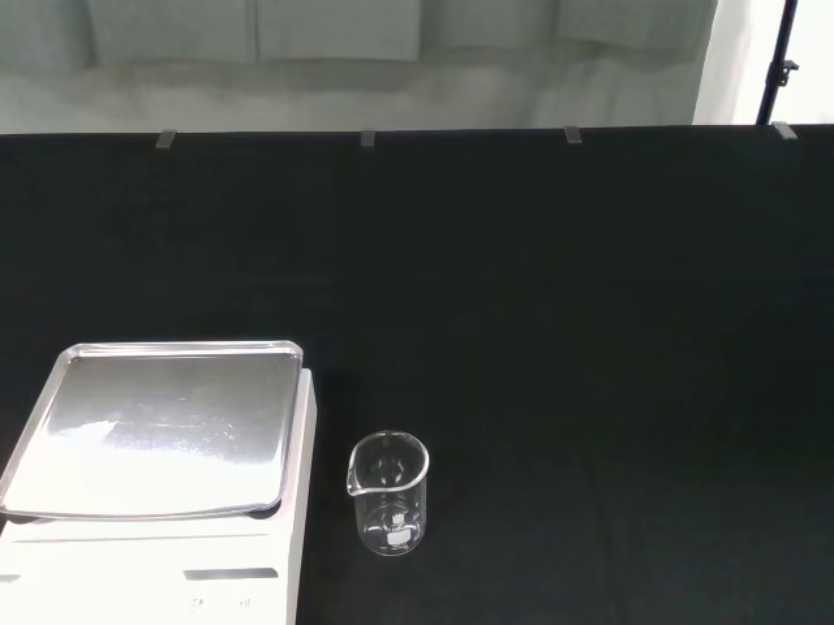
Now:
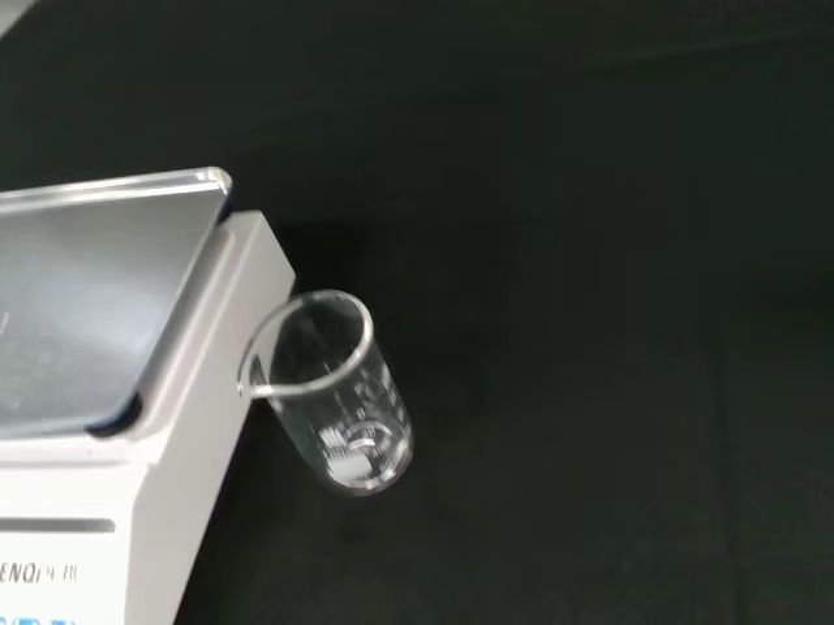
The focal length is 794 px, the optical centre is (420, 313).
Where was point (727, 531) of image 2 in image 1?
[610, 574]
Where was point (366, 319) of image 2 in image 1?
[425, 450]
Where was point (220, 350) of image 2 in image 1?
[302, 461]
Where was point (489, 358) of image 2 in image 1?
[461, 471]
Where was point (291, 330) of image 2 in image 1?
[370, 452]
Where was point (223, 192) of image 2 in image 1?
[294, 356]
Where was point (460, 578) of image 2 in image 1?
[468, 604]
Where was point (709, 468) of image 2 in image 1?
[597, 540]
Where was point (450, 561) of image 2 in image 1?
[460, 595]
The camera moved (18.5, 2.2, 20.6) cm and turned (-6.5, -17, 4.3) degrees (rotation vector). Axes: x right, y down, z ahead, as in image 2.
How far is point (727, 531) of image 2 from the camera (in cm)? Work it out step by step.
Match in image 1: (610, 574)
Lens distortion: small
Corrected for the turn = (610, 574) rotated by (6.5, 17, -4.3) degrees = (894, 478)
Disparity in x = 894 - 727 = 167 px
Pixels from centre = 894 - 420 = 474 px
Depth = (focal length * move right - pixels from centre * move ahead) / disparity = (794 * 18.5 - 474 * 20.6) / 167 = (14689 - 9764.4) / 167 = 4924.6 / 167 = 29.5 cm
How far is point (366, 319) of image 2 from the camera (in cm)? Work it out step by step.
Match in image 1: (425, 450)
Lens distortion: small
Corrected for the turn = (425, 450) rotated by (6.5, 17, -4.3) degrees = (674, 353)
Disparity in x = 674 - 366 = 308 px
Pixels from centre = 674 - 420 = 254 px
Depth = (focal length * move right - pixels from centre * move ahead) / disparity = (794 * 18.5 - 254 * 20.6) / 308 = (14689 - 5232.4) / 308 = 9456.6 / 308 = 30.7 cm
